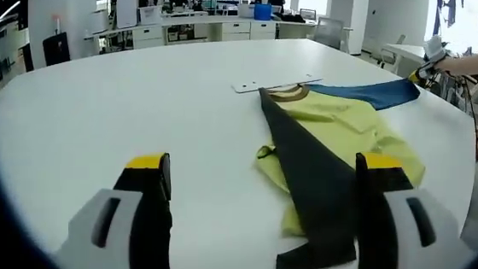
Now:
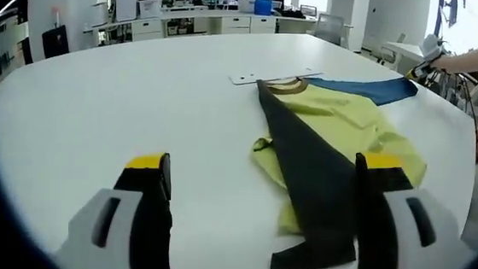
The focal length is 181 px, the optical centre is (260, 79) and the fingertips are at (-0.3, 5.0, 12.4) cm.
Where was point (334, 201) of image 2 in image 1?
[334, 203]
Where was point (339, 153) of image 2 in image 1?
[339, 158]
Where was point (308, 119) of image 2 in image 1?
[309, 125]
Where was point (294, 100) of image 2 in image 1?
[294, 107]
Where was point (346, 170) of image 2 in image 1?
[345, 175]
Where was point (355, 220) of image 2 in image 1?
[356, 221]
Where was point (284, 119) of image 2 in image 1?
[286, 126]
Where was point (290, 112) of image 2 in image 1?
[291, 119]
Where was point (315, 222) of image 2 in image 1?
[318, 224]
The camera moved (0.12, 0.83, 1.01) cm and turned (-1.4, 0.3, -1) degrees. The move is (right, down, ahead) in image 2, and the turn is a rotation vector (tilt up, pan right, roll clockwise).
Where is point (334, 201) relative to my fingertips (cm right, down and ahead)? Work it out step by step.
Match in image 1: (334, 203)
Lens distortion: too large to triangulate
Estimated depth ≈ 14.8 cm
Right of the camera ≈ 7.8 cm
Down from the camera ≈ 12.9 cm
Offset = (right, down, depth) - fingertips = (7.8, 12.9, 14.8) - (-0.3, 5.0, 12.4) = (8.1, 7.9, 2.4) cm
Between the fingers? no
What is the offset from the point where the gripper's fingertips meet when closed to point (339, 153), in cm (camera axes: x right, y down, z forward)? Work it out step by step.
Match in image 1: (339, 158)
Lens distortion: too large to triangulate
Estimated depth ≈ 21.1 cm
Right of the camera ≈ 10.5 cm
Down from the camera ≈ 9.8 cm
Offset = (right, down, depth) - fingertips = (10.5, 9.8, 21.1) - (-0.3, 5.0, 12.4) = (10.8, 4.8, 8.7) cm
Between the fingers? no
